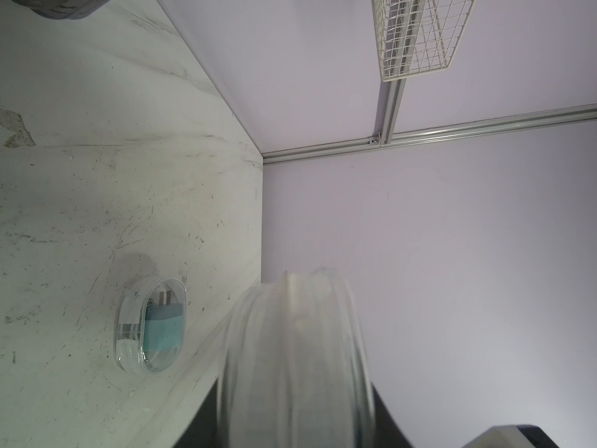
* **the spot at [27, 426] distance from viewpoint:** 19.6 centimeters
* **lens-to-spot at [447, 424] distance:** 62.2 centimeters
* **distance from the spot at [243, 103] to the spot at [87, 279]:** 51.6 centimeters
* **the spot at [378, 382] distance from lens:** 67.1 centimeters
